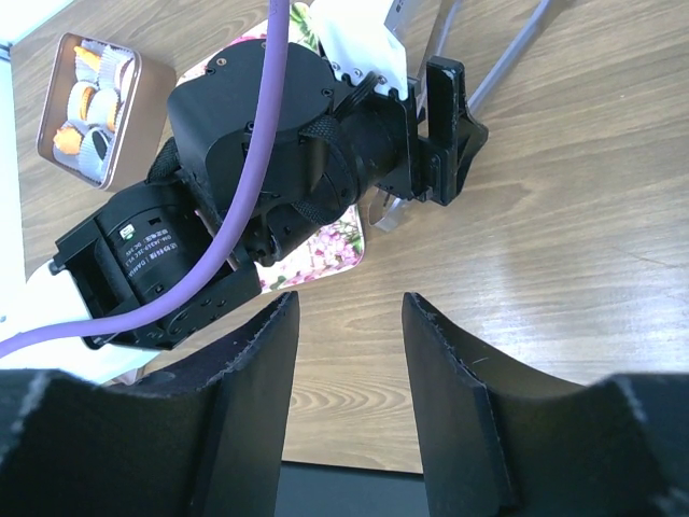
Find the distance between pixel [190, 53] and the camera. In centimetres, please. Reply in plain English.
It's about 57.0 cm away.
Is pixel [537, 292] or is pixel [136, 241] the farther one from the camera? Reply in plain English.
Pixel [537, 292] is more distant.
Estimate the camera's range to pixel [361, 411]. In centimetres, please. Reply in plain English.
Looks like 42.7 cm.
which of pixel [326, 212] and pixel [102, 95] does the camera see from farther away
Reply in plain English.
Pixel [102, 95] lies farther out.
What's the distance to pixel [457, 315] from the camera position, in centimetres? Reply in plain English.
38.7 cm from the camera.
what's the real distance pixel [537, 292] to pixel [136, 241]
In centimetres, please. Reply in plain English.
They're about 30.7 cm apart.
